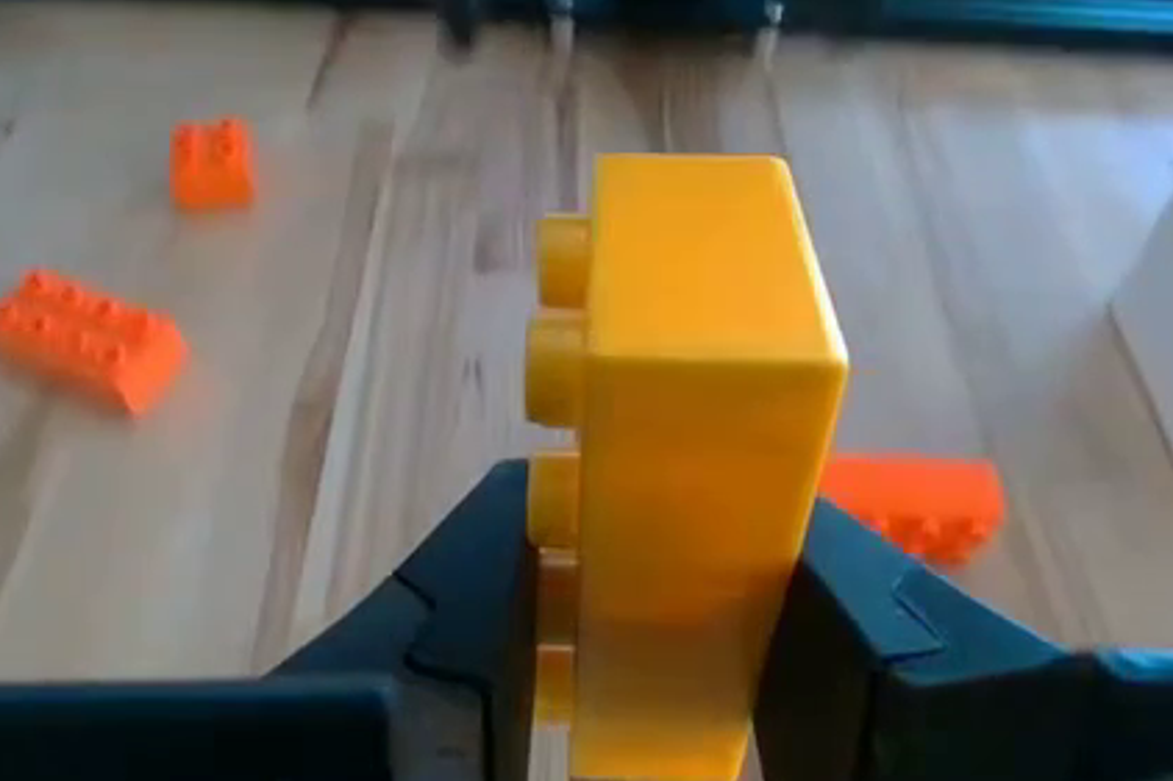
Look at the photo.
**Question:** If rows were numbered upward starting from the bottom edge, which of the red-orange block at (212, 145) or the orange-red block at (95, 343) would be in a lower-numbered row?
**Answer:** the orange-red block

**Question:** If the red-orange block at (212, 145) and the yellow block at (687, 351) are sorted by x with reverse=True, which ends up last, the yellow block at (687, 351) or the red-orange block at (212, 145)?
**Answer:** the red-orange block

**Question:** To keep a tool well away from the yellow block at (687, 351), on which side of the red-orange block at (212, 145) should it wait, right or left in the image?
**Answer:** left

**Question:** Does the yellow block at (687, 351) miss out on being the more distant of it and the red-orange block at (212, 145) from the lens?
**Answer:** yes

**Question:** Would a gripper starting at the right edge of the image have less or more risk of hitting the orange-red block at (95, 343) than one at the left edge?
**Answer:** less

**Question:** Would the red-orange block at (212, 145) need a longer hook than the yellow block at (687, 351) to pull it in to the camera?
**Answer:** yes

